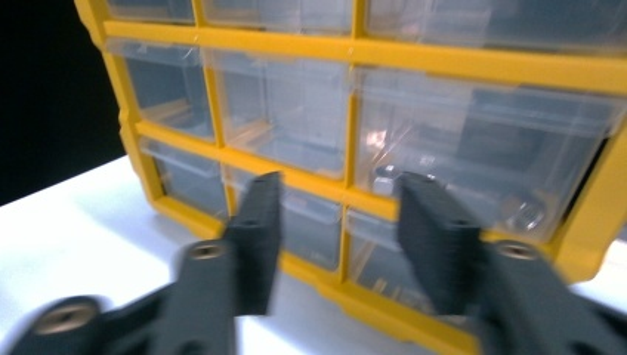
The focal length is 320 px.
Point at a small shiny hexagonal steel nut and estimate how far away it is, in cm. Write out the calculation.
Location: (386, 173)
Edges: (387, 164), (387, 194)
Span in the image = 194 − 164 = 30 px
Real span ≈ 1.9 cm
Depth = focal length × real span / span in the image = 320 × 1.9 / 30 = 20.3 cm
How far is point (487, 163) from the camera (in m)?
0.17
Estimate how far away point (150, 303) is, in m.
0.07
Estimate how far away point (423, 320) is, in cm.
23.7
